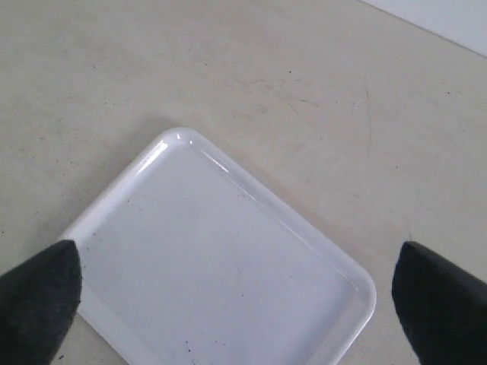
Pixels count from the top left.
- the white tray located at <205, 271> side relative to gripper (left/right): left
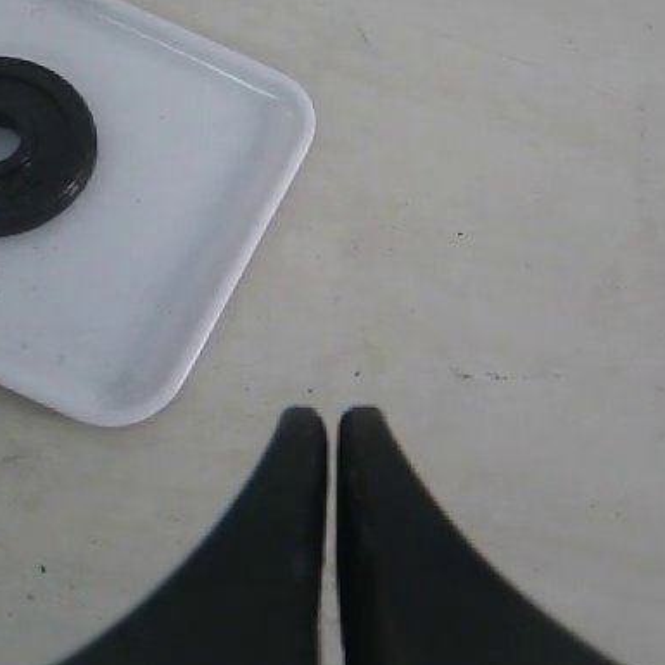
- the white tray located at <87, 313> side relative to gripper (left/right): left
